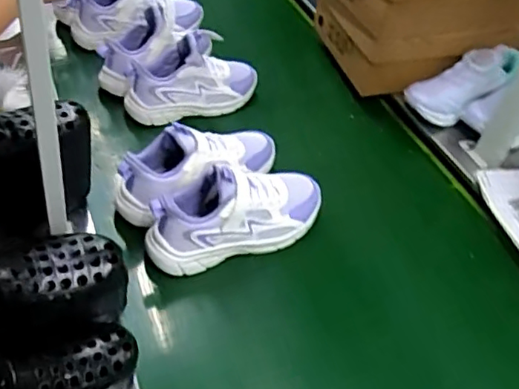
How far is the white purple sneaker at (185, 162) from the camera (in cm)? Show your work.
Edges: (115, 209), (272, 138)
Real size parallel to the image plane ≈ 24.1 cm
Apparent size = √((272 − 115)² + (209 − 138)²) = 172 px
Focal length ≈ 590 px
Distance = focal length × real size ÷ apparent size = 590 × 24.1 ÷ 172 = 82.7 cm
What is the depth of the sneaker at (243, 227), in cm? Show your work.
Edges: (144, 238), (320, 187)
Real size parallel to the image plane ≈ 23.8 cm
Apparent size = √((320 − 144)² + (238 − 187)²) = 183 px
Distance = focal length × real size ÷ apparent size = 590 × 23.8 ÷ 183 = 76.7 cm
